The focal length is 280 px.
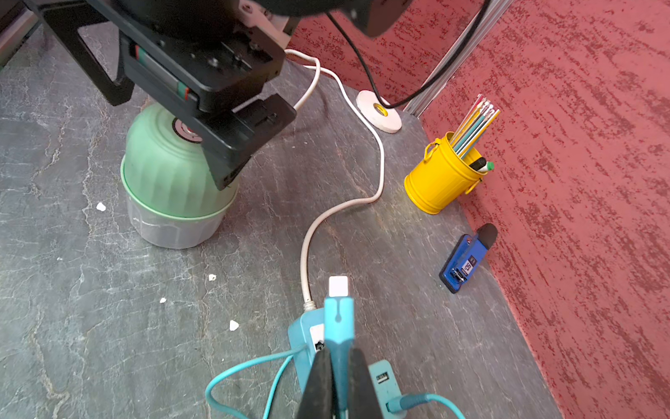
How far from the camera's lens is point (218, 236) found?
30.7cm

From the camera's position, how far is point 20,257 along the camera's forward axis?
0.220m

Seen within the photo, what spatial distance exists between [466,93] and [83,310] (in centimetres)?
77.2

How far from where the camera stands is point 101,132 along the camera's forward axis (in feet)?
1.004

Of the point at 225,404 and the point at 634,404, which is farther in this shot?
the point at 634,404

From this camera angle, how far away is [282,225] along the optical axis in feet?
1.164

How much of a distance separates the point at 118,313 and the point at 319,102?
0.454 metres

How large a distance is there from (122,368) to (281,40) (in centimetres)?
26.0

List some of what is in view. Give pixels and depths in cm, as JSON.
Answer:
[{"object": "teal USB plug", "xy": [338, 310], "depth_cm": 9.8}]

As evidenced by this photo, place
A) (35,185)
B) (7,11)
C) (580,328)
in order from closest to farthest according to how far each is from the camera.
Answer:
(35,185), (7,11), (580,328)

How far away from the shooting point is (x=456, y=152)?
0.491 meters

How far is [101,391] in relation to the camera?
202 millimetres

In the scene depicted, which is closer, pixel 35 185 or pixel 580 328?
pixel 35 185

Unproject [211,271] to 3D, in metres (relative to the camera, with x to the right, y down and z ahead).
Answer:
(-0.122, 0.057, 0.283)

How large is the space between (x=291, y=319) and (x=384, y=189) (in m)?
0.289

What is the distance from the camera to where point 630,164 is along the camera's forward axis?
0.402 meters

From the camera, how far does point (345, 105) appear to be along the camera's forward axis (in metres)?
0.614

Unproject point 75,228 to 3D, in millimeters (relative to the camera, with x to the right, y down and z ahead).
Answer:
(-222, 15, 248)
